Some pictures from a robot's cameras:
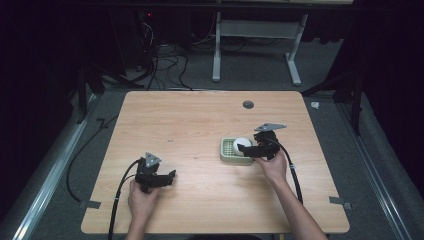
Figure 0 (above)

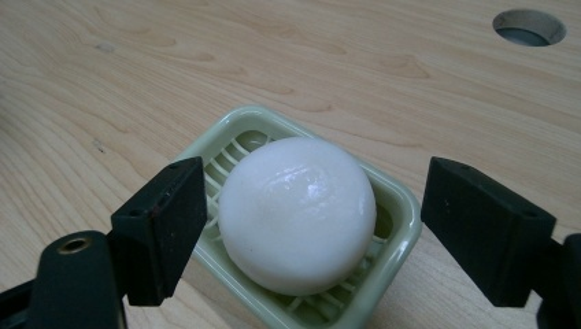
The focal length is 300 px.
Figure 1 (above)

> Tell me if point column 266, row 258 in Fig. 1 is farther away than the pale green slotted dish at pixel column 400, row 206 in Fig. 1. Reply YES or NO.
NO
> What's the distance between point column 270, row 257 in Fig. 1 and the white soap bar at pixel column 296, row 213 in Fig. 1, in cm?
Approximately 1.9 cm
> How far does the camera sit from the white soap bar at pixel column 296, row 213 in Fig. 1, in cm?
Approximately 11.5 cm
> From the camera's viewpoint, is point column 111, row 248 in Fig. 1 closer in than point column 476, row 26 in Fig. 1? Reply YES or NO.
YES
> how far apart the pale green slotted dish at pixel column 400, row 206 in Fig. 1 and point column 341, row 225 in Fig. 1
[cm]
Approximately 3.8 cm
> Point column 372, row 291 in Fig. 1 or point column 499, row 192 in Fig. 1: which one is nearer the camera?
Point column 499, row 192 in Fig. 1
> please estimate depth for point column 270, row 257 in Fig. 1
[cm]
Approximately 10.9 cm
